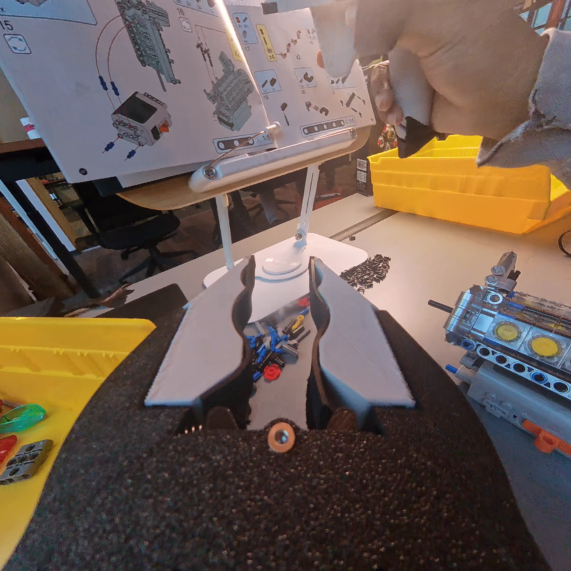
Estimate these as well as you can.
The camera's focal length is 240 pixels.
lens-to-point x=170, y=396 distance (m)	0.064
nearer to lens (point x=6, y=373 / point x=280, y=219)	point x=6, y=373
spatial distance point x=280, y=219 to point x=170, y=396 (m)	2.522
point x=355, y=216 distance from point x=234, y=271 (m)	0.450
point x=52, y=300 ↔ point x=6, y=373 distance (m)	0.188
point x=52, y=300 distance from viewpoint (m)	0.358
